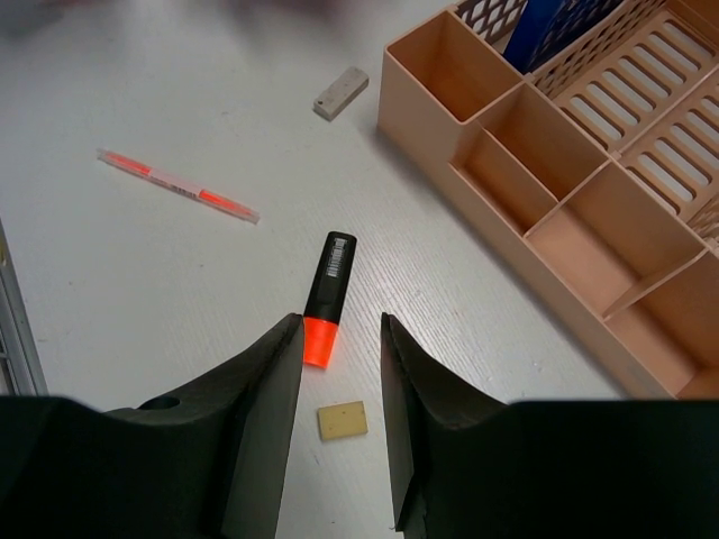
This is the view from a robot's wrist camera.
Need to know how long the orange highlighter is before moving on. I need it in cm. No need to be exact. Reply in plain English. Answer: In real life, the orange highlighter is about 10 cm long.
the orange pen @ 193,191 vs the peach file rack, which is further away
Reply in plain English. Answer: Of the orange pen @ 193,191 and the peach file rack, the one sitting further away is the orange pen.
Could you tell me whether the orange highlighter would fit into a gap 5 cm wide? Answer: yes
